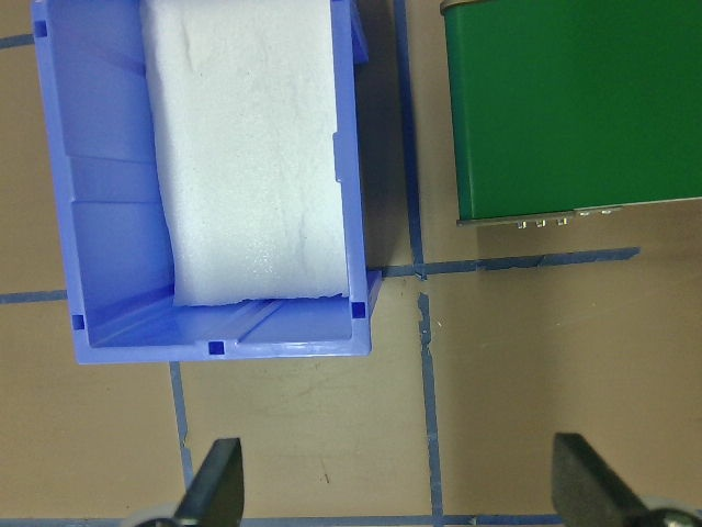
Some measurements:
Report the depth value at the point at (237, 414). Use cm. 48.5 centimetres.
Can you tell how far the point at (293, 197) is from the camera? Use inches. 16.6 inches.
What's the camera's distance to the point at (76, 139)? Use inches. 13.4 inches.
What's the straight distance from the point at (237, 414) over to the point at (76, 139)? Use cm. 27.9 centimetres.
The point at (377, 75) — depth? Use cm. 43.2 centimetres.
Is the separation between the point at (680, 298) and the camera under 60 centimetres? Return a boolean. True
